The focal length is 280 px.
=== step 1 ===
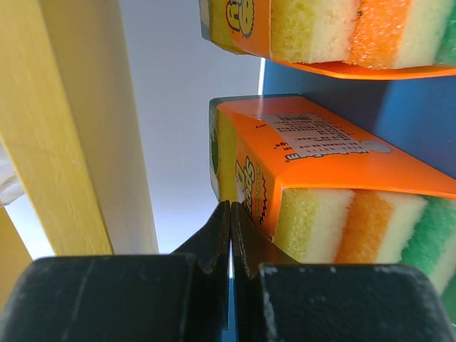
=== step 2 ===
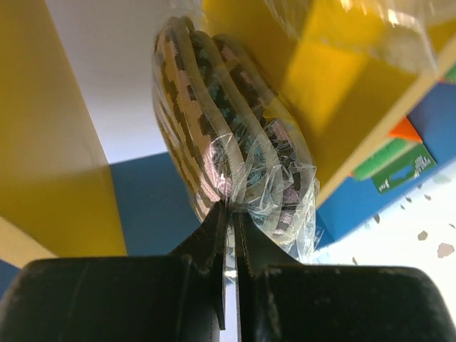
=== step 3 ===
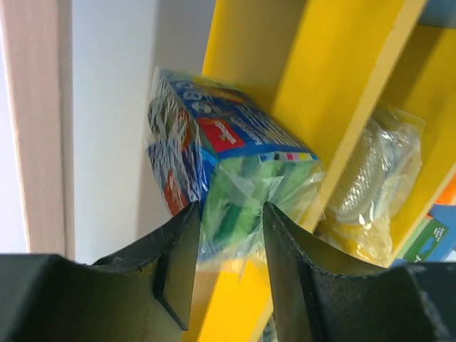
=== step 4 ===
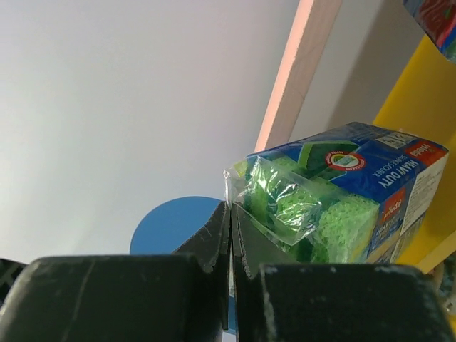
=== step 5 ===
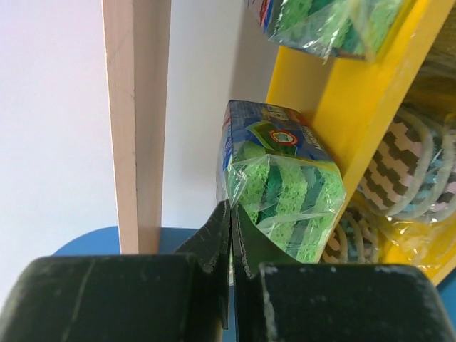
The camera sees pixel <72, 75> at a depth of 34.4 cm.
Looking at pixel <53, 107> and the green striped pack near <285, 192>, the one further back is pixel <53, 107>.
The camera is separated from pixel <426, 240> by 22.8 cm.
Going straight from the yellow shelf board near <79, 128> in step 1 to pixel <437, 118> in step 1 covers 12.3 cm.
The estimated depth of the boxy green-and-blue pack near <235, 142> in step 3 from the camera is 14.1 cm.
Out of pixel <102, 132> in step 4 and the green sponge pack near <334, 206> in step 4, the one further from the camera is pixel <102, 132> in step 4.
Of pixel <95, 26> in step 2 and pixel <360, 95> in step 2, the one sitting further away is pixel <95, 26> in step 2.
